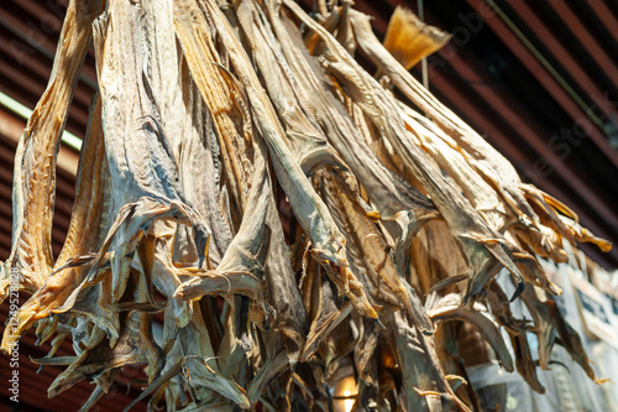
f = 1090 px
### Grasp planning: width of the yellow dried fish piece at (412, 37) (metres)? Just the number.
0.07

